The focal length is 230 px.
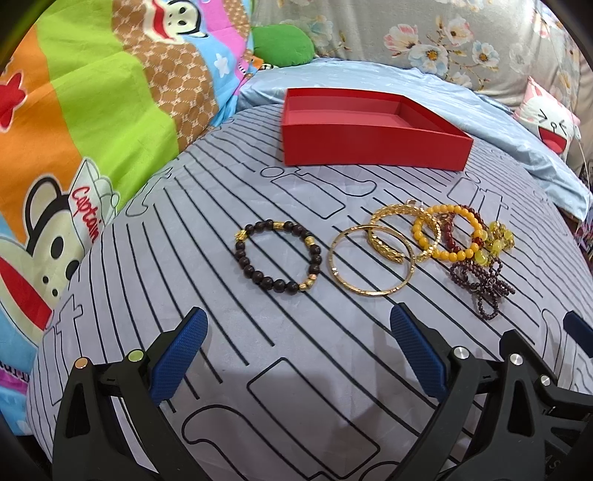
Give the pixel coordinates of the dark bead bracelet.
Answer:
[277,255]

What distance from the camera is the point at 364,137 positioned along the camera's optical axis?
8.47 inches

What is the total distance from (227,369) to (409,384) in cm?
10.3

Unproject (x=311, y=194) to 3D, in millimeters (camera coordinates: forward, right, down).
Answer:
(208, 13, -43)

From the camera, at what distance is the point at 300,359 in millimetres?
113

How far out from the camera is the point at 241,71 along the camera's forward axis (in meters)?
0.470

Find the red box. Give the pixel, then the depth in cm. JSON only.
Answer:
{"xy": [374, 147], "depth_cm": 22.4}

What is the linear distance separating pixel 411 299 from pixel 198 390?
143 mm

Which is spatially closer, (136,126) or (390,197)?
(390,197)

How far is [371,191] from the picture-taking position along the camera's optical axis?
0.684 feet

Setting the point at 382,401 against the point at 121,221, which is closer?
the point at 382,401

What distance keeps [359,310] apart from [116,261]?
0.678ft

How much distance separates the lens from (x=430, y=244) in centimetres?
16.5

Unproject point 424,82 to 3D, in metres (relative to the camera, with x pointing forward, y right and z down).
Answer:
(0.711, 0.566, -0.704)

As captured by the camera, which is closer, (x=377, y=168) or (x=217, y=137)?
(x=377, y=168)

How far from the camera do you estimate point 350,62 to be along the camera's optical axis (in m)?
0.843

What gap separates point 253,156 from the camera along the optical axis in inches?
10.52

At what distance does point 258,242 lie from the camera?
6.77 inches

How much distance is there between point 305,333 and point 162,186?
0.748 feet
